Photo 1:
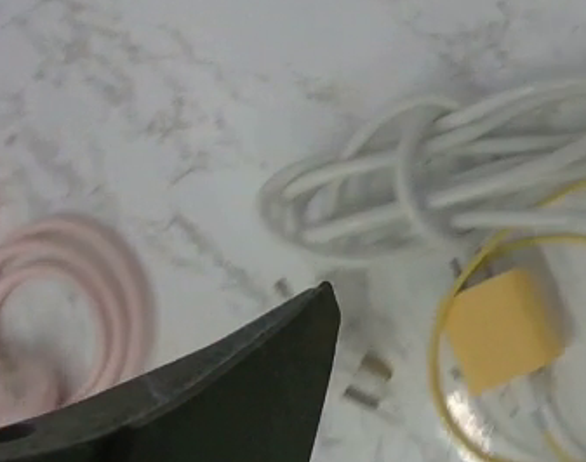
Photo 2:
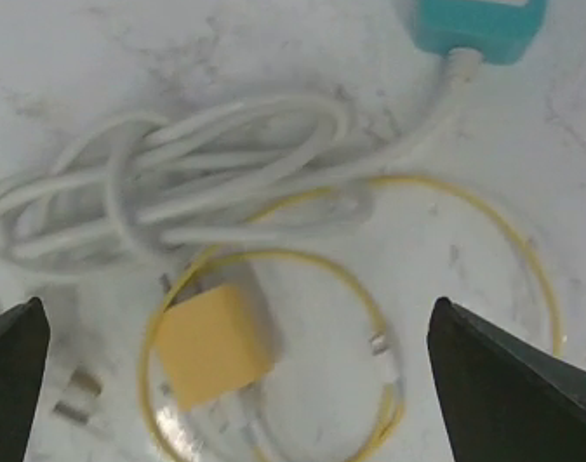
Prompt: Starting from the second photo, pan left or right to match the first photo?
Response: Left.

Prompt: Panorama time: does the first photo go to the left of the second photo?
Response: Yes.

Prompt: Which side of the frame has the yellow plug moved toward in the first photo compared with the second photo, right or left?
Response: Right.

